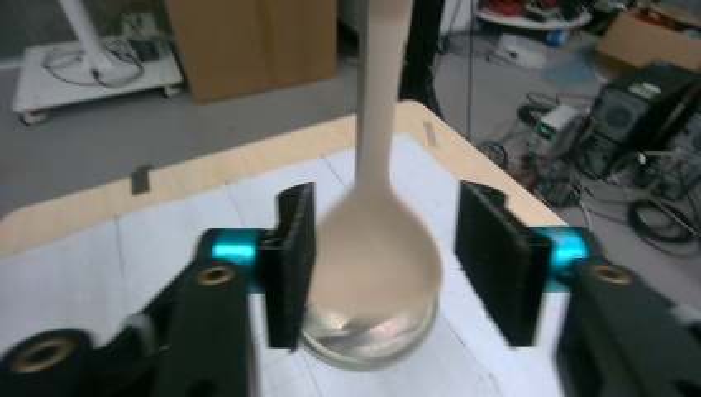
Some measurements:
Can you estimate how far the bowl located at <376, 248> is from the point at <556, 48>?
Options: 1.40 m | 2.76 m
2.76 m
How far back from the lens is the bowl located at <376, 248>?
Options: 0.86 m | 0.21 m | 1.75 m | 0.42 m
0.21 m
The point at <481, 138> nearer to the lens than the point at <500, 348>?
Options: Yes | No
No
I'd like the distance from the camera to the point at <556, 48>.
Options: 2.38 m | 3.57 m | 5.35 m
2.38 m
The point at <47, 118> — depth?
Options: 0.81 m | 1.62 m | 1.15 m
1.62 m
Which one's nearer, the point at <668, 171> or the point at <622, 32>?
Options: the point at <668, 171> | the point at <622, 32>
the point at <668, 171>
